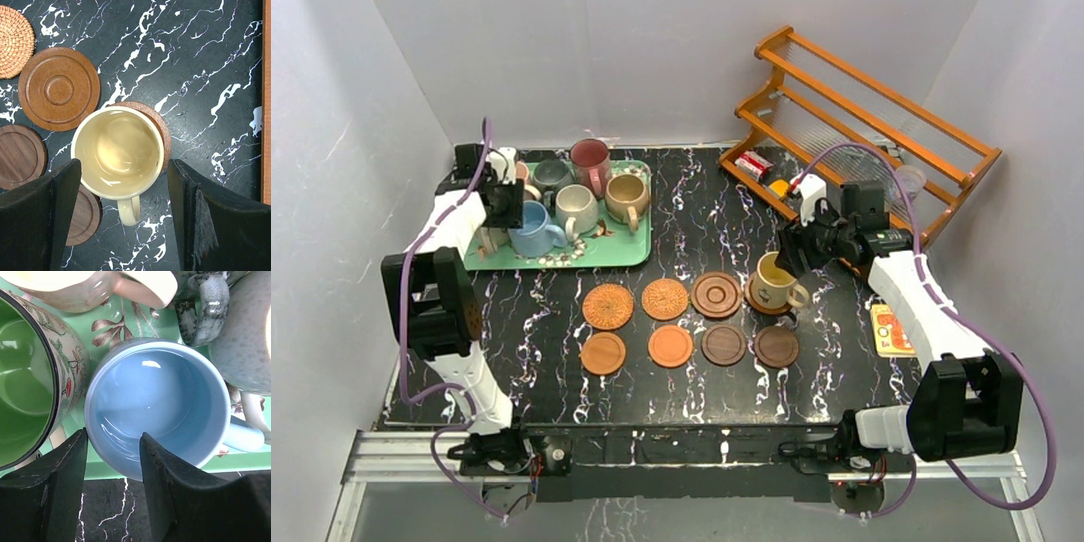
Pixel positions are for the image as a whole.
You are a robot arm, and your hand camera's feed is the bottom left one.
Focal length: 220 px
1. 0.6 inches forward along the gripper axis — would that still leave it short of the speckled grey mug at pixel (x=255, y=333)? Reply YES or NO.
YES
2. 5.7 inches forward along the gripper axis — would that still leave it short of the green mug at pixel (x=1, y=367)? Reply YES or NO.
NO
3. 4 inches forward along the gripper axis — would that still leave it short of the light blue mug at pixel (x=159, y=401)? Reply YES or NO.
NO
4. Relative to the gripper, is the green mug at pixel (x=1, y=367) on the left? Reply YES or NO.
YES
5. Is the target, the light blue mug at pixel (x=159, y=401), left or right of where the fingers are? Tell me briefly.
From what I can see, right.
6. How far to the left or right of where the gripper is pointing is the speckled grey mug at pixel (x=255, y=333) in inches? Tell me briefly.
About 3.3 inches right, I think.
